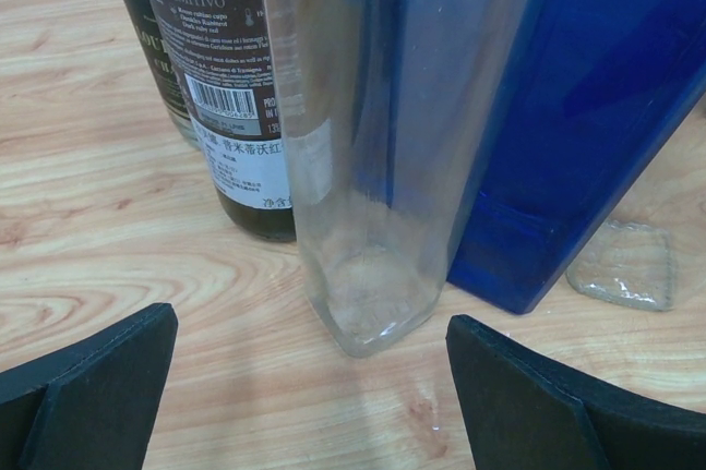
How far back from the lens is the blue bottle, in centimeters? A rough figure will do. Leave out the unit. 12
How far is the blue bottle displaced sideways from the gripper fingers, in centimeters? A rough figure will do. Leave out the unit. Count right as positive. 8
